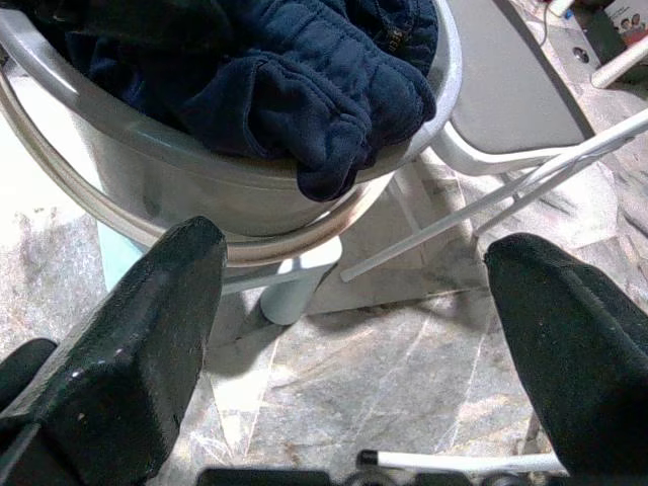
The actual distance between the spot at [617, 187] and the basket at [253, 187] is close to 159.8 centimetres.
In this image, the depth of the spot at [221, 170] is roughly 19.5 centimetres.
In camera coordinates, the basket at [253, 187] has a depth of 21.7 centimetres.
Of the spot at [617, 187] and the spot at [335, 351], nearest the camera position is the spot at [335, 351].
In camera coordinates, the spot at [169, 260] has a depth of 7.6 centimetres.
